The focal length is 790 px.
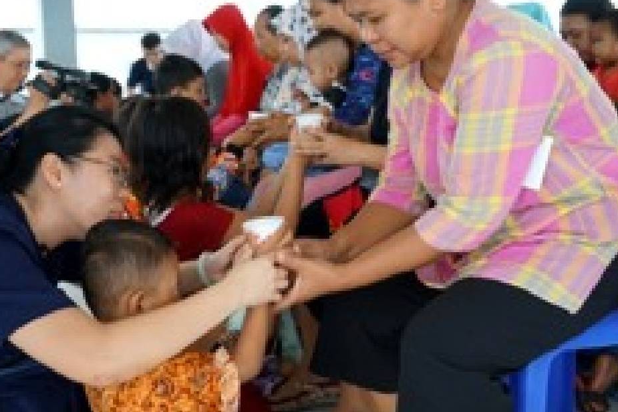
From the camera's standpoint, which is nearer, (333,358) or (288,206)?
(333,358)

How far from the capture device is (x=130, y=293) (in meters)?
1.35

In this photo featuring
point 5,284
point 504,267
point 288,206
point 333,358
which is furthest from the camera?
point 288,206

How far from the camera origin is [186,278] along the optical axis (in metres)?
1.69

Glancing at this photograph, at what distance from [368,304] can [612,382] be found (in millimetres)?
931

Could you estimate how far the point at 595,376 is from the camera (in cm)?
218

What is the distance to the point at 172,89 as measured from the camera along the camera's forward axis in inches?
122

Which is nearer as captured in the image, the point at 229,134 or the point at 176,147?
the point at 176,147

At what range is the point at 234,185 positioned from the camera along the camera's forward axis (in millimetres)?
2736

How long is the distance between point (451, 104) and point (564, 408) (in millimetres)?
932

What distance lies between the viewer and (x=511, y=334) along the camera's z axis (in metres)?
1.28

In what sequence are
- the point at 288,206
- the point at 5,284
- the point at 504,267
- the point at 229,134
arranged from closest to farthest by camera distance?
the point at 5,284 < the point at 504,267 < the point at 288,206 < the point at 229,134

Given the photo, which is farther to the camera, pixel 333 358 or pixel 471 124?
pixel 333 358

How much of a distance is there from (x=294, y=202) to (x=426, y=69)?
0.60 metres

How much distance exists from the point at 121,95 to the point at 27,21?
356cm

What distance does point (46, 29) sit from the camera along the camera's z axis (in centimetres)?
764

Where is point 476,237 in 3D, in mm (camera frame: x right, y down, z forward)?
(274, 52, 1303)

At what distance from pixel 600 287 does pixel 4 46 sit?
3.33m

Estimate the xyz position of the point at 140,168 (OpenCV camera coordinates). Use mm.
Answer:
(-412, -92, 1928)

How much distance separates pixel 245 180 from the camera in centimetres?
287

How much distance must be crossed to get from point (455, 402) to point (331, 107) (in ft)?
4.64

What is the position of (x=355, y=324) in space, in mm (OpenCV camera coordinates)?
(96, 241, 1628)

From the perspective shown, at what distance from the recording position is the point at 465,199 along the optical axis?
1.28 m
